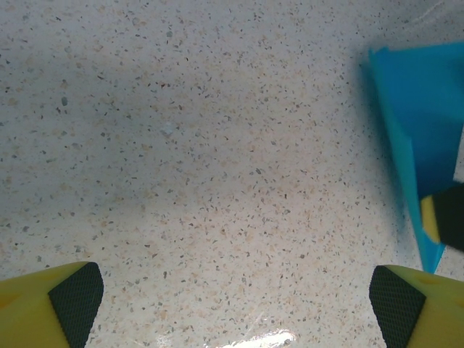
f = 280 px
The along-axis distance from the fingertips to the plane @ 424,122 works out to 19.5 cm.
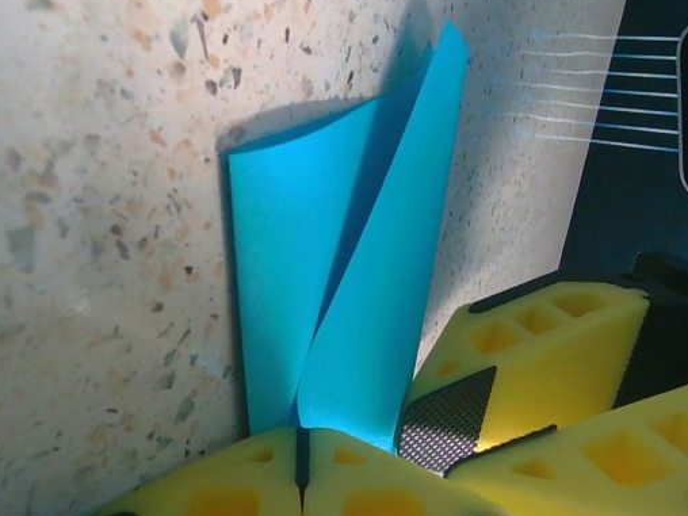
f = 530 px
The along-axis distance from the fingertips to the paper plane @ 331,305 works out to 1.4 cm.
